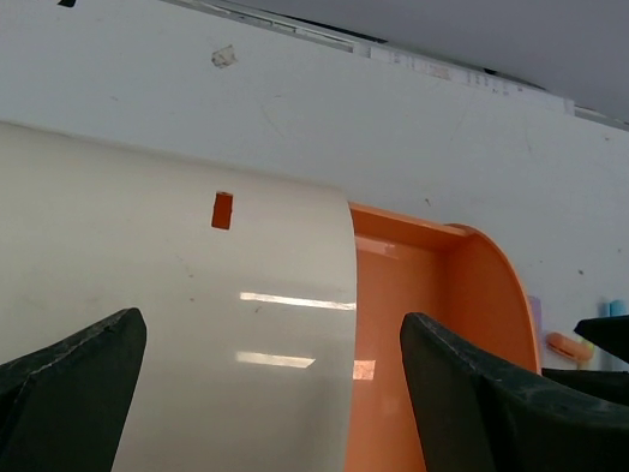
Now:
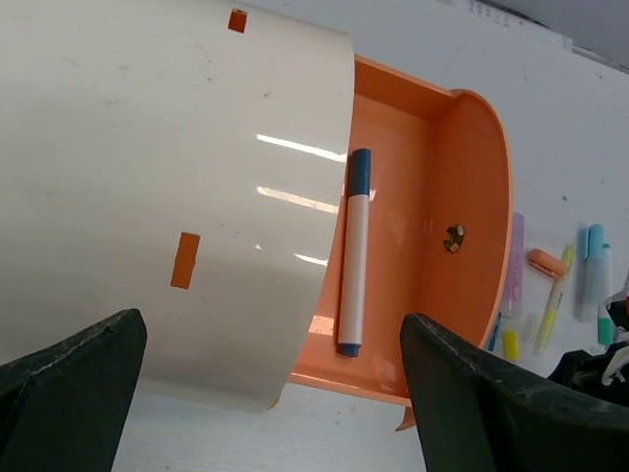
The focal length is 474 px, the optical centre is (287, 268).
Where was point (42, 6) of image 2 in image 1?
[0, 236]
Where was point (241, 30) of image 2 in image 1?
[227, 225]
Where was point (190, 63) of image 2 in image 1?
[169, 281]
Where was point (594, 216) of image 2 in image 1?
[614, 289]
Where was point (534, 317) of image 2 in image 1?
hidden
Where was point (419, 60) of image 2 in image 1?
[419, 140]
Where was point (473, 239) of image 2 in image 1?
hidden
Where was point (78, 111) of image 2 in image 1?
hidden
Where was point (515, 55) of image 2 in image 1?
[517, 125]
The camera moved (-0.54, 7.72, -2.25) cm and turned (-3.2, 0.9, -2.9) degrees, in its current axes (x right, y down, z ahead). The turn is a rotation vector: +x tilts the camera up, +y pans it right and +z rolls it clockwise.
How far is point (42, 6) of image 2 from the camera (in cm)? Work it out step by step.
Match in image 1: (0, 236)
Lens distortion: small
With the camera's turn undone = (0, 236) rotated by (3.2, -0.9, 2.9) degrees = (-9, 194)
Disparity in y = 194 - 6 = 188 px
Pixels from centre = 194 - 268 = -74 px
Depth = (focal length * move down - pixels from centre * move ahead) / disparity = (474 * 7.72 - (-74) * (-2.25)) / 188 = (3659.28 - 166.5) / 188 = 3492.78 / 188 = 18.6 cm
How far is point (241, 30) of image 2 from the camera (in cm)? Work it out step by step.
Match in image 1: (227, 225)
Lens distortion: small
With the camera's turn undone = (227, 225) rotated by (3.2, -0.9, 2.9) degrees = (222, 195)
Disparity in y = 195 - 30 = 165 px
Pixels from centre = 195 - 268 = -73 px
Depth = (focal length * move down - pixels from centre * move ahead) / disparity = (474 * 7.72 - (-73) * (-2.25)) / 165 = (3659.28 - 164.25) / 165 = 3495.03 / 165 = 21.2 cm
